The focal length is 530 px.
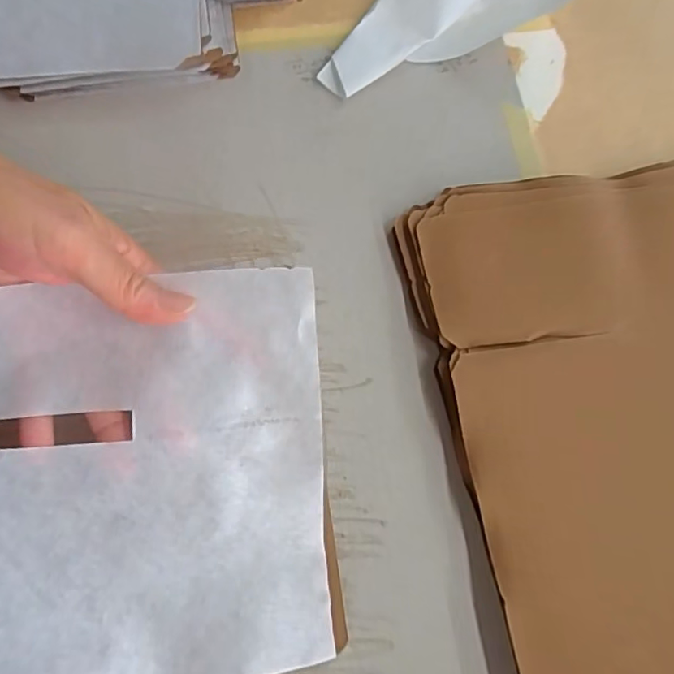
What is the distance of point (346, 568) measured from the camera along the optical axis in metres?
0.284

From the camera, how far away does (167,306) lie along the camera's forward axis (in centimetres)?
22.3

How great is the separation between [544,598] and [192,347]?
198 mm

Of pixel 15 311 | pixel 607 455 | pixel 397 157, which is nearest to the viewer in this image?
pixel 15 311

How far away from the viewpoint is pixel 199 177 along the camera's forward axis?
306 mm

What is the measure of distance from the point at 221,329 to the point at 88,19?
0.227 metres

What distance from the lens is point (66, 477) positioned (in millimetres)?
233

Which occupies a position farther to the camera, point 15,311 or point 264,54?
point 264,54

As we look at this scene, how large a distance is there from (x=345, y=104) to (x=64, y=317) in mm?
212

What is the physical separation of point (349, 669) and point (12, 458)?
0.184 metres

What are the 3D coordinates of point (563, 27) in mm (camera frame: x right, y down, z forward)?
(151, -210, 356)

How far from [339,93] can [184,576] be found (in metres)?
0.283

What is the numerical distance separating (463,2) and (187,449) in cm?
31.6

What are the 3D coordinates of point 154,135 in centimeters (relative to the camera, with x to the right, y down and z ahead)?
(-11.3, -12.5, 30.4)

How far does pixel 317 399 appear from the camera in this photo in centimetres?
25.5

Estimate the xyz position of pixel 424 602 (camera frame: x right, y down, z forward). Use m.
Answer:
(0.039, 0.126, 0.286)

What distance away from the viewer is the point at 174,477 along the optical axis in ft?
0.806

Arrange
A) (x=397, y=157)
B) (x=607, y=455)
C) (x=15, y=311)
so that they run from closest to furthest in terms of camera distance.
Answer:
1. (x=15, y=311)
2. (x=607, y=455)
3. (x=397, y=157)

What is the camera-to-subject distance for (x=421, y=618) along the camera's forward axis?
0.935 feet

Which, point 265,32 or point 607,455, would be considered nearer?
point 607,455

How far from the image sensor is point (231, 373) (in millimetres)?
246

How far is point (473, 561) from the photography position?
293 millimetres

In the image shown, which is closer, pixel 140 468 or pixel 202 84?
pixel 140 468
